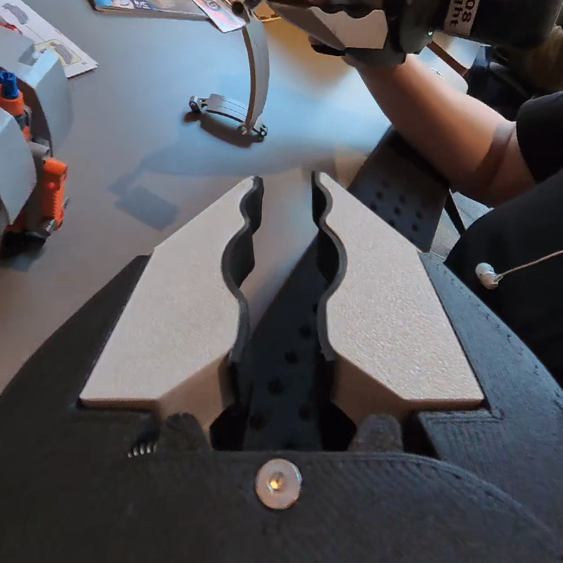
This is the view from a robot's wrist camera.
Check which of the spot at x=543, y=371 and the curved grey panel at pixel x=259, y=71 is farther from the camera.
The more distant is the curved grey panel at pixel x=259, y=71.
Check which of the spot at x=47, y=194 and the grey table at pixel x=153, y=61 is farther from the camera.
The more distant is the grey table at pixel x=153, y=61.
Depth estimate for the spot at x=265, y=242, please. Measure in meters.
It's about 0.308 meters away.
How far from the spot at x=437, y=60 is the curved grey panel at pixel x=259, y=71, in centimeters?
My estimate is 60.1 centimeters.
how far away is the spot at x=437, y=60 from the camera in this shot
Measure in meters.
0.630 meters from the camera.
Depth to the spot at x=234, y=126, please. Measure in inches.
Close to 13.5 inches.
